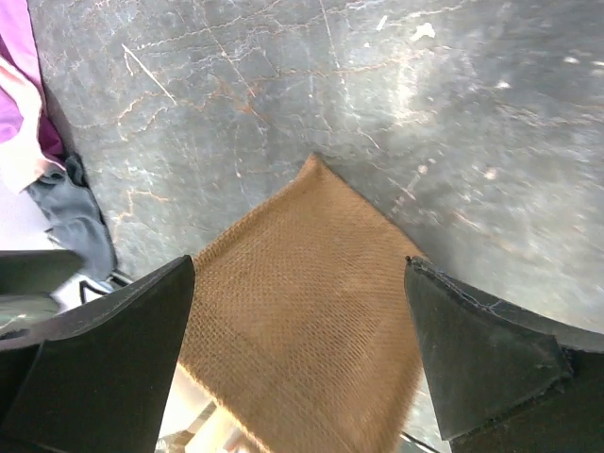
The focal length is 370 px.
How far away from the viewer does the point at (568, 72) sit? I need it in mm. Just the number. 157
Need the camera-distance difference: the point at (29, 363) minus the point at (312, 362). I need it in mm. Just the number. -123
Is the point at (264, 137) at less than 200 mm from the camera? no
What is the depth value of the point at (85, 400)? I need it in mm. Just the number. 75
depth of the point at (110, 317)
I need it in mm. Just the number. 86
